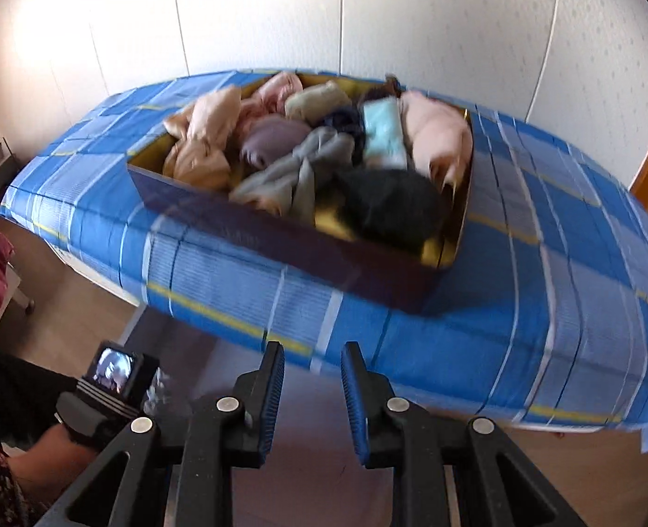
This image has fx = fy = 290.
Input: Give the pixel coordinates of a blue plaid cover.
Output: (527,298)
Input: Give the pixel coordinates of a dark box.
Output: (271,237)
Input: Compute the depth difference, the spot at (166,275) minus the spot at (368,428). (in mm)
Output: 158
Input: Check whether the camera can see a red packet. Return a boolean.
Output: False
